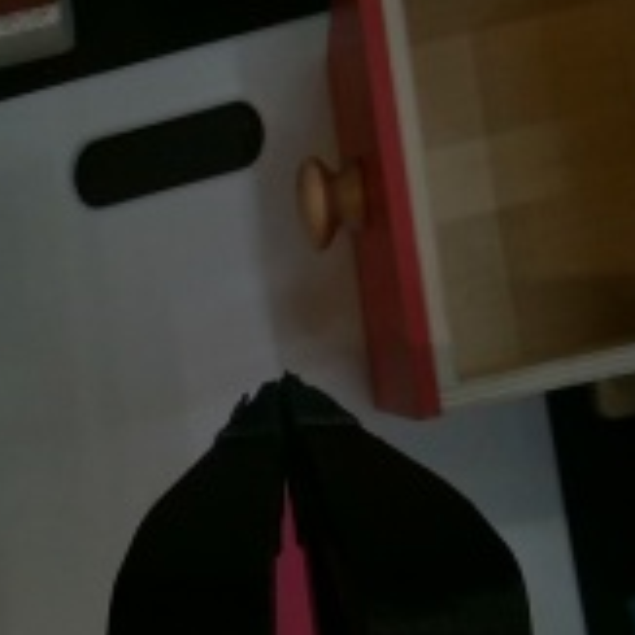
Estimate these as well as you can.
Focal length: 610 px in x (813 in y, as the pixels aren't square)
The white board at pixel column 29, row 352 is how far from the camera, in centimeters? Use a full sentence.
Relative to the camera, the white board at pixel column 29, row 352 sits at a depth of 24.7 cm.

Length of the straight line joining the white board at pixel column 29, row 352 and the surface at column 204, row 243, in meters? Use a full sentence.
The white board at pixel column 29, row 352 and the surface at column 204, row 243 are 0.083 m apart.

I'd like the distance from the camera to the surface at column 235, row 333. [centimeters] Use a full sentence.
The depth of the surface at column 235, row 333 is 25.5 cm.

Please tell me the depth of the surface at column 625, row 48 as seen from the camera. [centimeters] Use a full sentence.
The camera sees the surface at column 625, row 48 at a depth of 26.3 cm.

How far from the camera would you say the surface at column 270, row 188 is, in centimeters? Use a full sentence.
In this image, the depth of the surface at column 270, row 188 is roughly 26.0 cm.

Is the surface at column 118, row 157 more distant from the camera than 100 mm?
yes

